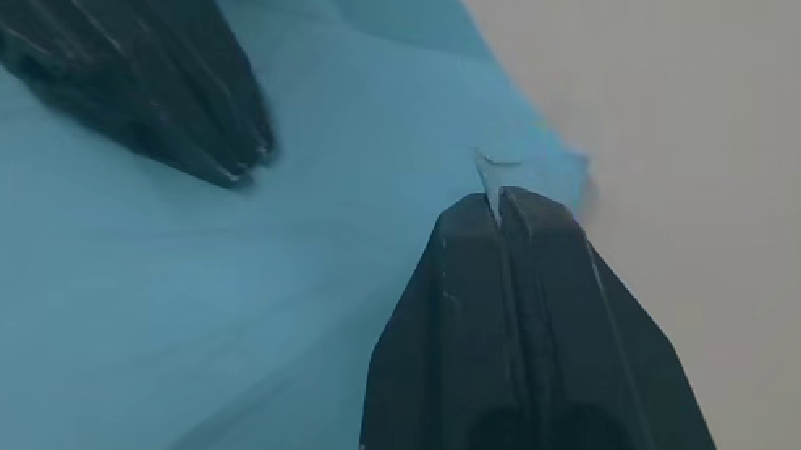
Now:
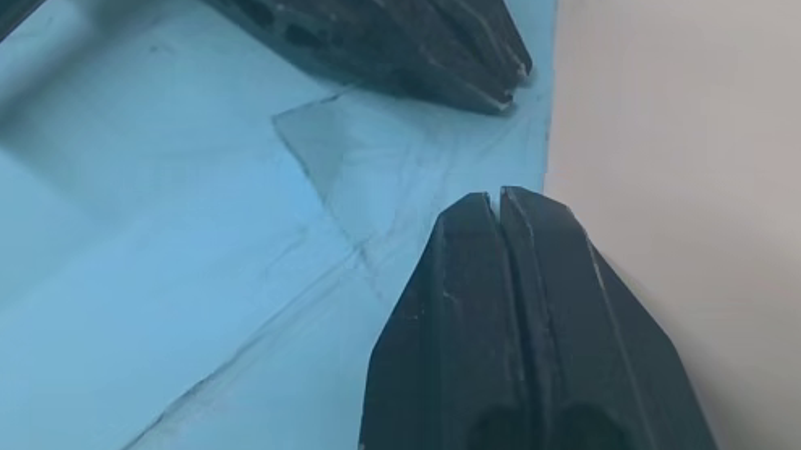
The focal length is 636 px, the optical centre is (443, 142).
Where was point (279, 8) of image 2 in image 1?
moved
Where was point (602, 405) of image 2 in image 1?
on the gripper
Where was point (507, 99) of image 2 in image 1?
moved
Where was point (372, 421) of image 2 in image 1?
on the gripper
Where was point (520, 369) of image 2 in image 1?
on the gripper
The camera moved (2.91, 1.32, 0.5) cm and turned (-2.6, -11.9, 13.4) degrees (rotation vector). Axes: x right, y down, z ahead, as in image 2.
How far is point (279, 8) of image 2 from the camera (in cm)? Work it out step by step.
Match in image 1: it moved, so can't triangulate
Depth by eye ≈ 9.5 cm
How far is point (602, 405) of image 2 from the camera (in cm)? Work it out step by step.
Match in image 1: it moves with the camera, so can't triangulate
Depth by eye ≈ 5.7 cm
